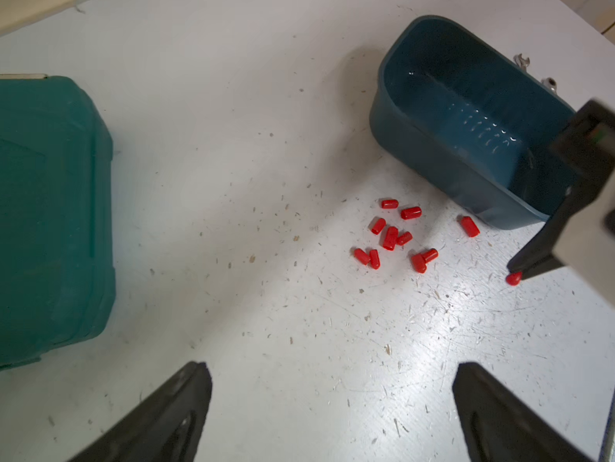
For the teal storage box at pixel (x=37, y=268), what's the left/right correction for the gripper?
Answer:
182mm to the left
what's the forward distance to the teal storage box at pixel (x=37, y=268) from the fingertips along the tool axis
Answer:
70mm
